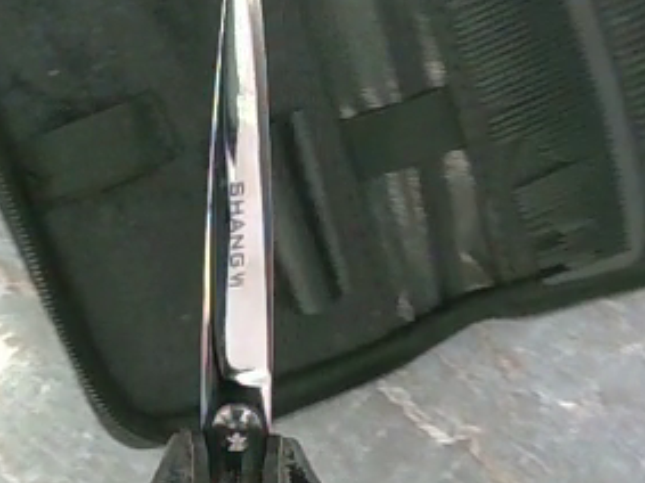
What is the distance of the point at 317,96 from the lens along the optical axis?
0.801 feet

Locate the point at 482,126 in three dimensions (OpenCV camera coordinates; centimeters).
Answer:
(4.4, -3.1, 25.5)

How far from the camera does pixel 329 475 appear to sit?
0.28m

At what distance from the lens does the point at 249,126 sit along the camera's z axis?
0.438 feet

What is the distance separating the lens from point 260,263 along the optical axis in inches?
5.46

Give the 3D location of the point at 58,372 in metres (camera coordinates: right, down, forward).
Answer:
(-0.075, 0.037, 0.247)

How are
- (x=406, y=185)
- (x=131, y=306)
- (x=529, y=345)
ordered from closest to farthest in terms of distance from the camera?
1. (x=131, y=306)
2. (x=406, y=185)
3. (x=529, y=345)

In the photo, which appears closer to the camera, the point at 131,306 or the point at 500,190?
the point at 131,306

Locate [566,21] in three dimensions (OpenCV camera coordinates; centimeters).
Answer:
(6.4, -5.7, 24.8)

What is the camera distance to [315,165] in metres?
0.25

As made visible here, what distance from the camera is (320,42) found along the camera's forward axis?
0.794ft

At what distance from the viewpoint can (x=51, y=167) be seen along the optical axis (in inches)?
8.64

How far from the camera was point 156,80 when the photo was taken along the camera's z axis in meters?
0.23

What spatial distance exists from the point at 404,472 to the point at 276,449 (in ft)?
0.53

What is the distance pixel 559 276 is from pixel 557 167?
0.03m

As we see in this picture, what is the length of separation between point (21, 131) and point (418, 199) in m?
0.11

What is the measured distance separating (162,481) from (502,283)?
170 millimetres

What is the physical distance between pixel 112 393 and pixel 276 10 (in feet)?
0.36

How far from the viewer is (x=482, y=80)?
25.1cm

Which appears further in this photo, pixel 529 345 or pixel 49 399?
pixel 529 345

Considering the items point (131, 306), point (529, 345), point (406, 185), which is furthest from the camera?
point (529, 345)

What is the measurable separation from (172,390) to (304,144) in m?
0.08

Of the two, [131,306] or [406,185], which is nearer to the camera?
[131,306]
